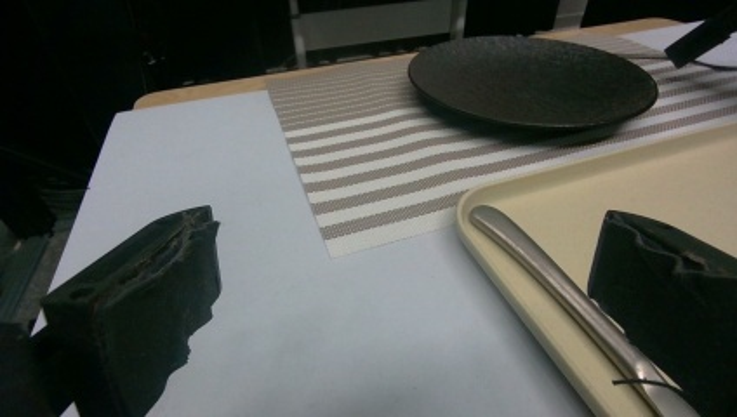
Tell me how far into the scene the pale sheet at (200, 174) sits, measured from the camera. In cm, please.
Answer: 26.9 cm
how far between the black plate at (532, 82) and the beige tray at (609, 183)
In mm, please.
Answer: 155 mm
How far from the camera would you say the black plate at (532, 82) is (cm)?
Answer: 35.7 cm
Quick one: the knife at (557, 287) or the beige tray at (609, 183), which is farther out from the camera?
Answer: the beige tray
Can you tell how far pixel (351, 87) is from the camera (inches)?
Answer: 15.0 in
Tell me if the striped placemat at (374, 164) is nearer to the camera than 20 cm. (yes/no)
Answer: no
